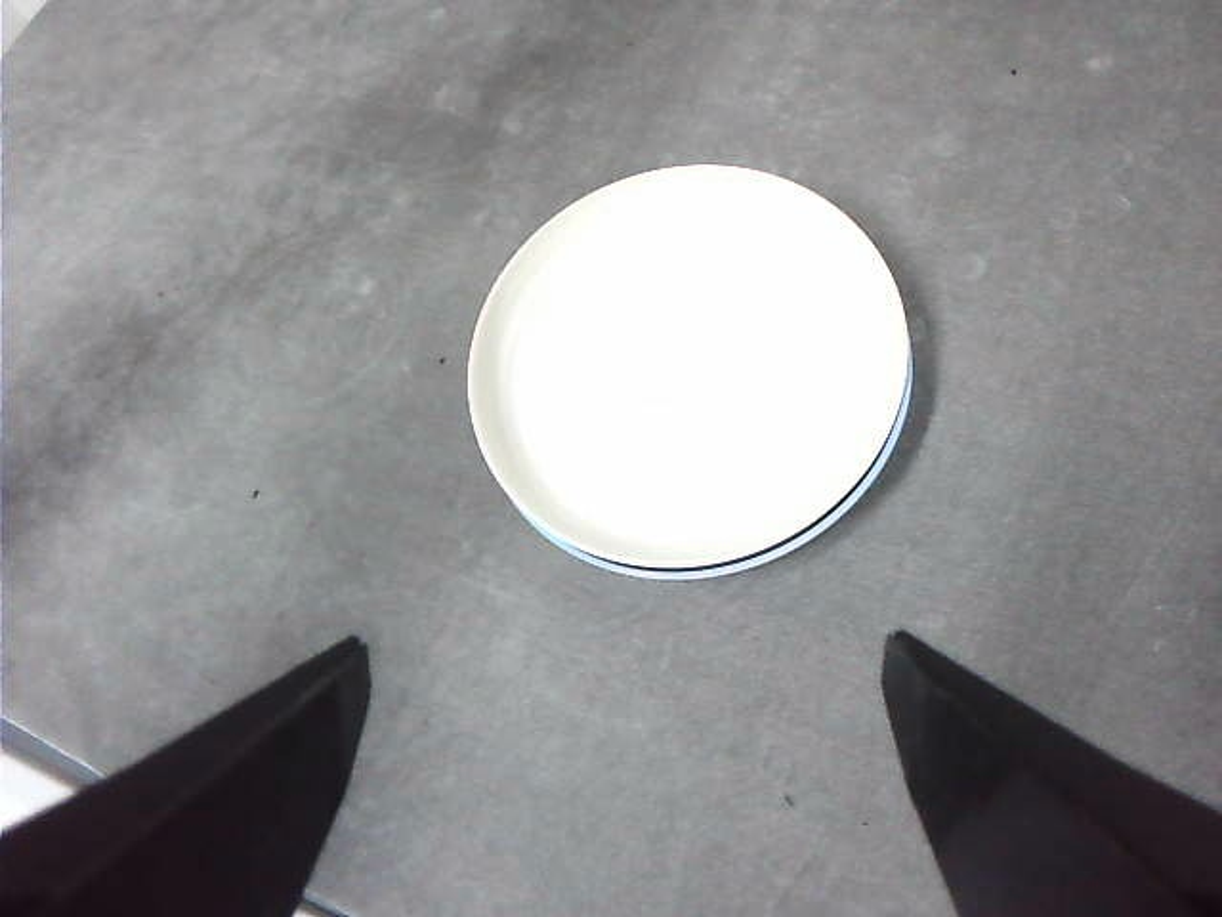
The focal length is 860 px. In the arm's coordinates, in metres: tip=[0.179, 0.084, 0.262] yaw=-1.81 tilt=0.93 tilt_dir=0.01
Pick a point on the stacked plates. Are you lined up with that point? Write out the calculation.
Stacked plates: pixel (688, 363)
Going straight down, the gripper lands at: (820, 842)
Error right in the picture ~ -0.040 m
Error up in the picture ~ 0.215 m
Picture right, in the arm's axes = (cos(yaw), sin(yaw)) = (cos(-1.81), sin(-1.81)) = (-0.237, -0.972)
Picture up, in the arm's axes = (-sin(yaw), cos(yaw)) = (0.972, -0.237)
Move = error right * picture right + error up * picture up = -0.040 * (-0.237, -0.972) + 0.215 * (0.972, -0.237) = (0.218, -0.012) m
New position = tip + move = (0.179, 0.084) + (0.218, -0.012) = (0.397, 0.072) m
Distance to move = sqrt(0.218**2 + (-0.012)**2) = 0.218 m
Lined up (within 0.02 m)? 0.218 >= 0.02, so no
